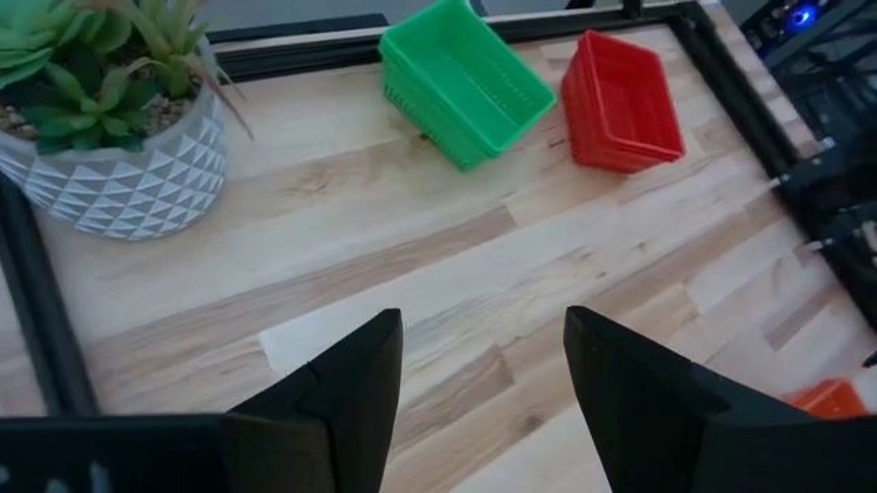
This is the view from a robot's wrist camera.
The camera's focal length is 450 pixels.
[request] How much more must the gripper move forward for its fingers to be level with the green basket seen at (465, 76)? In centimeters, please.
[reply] 44.1
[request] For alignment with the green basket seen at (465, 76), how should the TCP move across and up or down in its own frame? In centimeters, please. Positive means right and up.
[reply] [1.4, 7.1]
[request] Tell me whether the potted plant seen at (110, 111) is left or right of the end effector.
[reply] left
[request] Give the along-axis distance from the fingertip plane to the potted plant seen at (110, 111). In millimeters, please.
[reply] 148
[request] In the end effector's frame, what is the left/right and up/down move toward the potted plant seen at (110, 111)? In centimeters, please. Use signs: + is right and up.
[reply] [-18.8, 4.6]
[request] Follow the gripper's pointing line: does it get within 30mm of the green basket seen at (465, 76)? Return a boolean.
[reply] false
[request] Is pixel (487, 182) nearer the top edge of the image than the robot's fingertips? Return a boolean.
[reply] true
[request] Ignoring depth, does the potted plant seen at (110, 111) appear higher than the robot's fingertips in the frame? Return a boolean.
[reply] true
